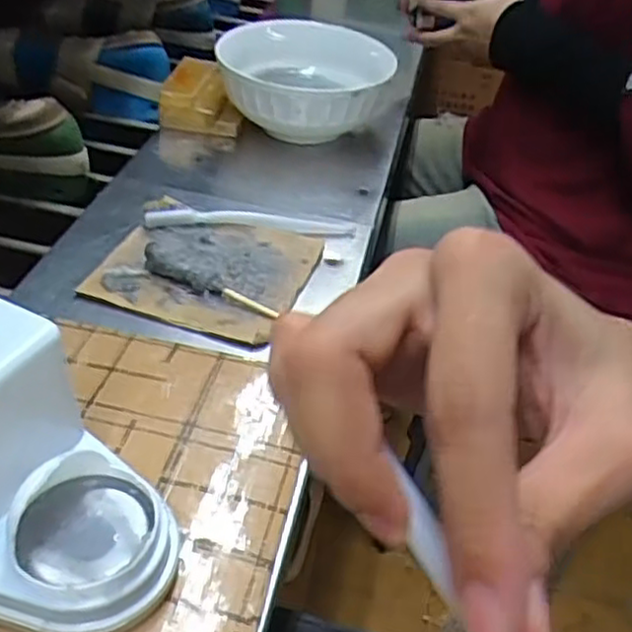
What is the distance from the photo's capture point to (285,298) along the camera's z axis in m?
0.52

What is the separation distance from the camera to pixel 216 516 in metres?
0.37

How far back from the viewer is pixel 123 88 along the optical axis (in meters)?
0.82

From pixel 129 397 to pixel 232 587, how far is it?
0.14 metres

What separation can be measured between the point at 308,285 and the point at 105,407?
18.6 centimetres

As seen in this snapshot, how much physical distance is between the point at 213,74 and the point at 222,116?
0.05m

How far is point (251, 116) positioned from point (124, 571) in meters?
0.51

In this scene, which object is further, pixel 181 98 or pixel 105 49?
pixel 105 49

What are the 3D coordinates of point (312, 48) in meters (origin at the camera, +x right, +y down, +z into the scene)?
(-0.004, -0.297, 0.791)

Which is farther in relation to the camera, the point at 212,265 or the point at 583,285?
the point at 583,285

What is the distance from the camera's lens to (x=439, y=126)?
1016 mm

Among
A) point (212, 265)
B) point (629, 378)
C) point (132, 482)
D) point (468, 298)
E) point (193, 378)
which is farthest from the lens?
point (212, 265)

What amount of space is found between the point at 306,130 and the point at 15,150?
0.27 m

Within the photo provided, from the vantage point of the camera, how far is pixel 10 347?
307 mm

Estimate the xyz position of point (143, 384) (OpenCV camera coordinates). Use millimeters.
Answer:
(-107, 42, 439)

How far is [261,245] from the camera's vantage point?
0.57 meters

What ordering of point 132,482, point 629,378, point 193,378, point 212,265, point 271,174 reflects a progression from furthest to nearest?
point 271,174
point 212,265
point 193,378
point 132,482
point 629,378

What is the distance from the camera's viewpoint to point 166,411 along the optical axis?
1.389ft

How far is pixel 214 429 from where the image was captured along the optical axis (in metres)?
0.42

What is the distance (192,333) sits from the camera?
0.49 metres

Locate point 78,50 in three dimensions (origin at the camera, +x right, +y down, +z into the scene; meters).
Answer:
(-0.268, -0.299, 0.804)

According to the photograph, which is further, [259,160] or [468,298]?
[259,160]

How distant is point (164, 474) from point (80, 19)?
31.32 inches
